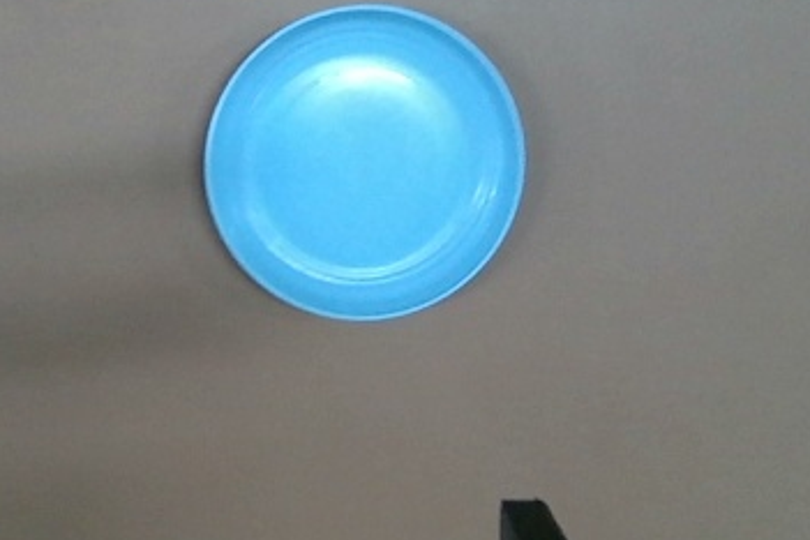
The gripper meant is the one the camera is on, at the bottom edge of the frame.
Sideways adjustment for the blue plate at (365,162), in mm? right: 58 millimetres
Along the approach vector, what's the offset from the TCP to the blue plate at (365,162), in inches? 16.4 inches
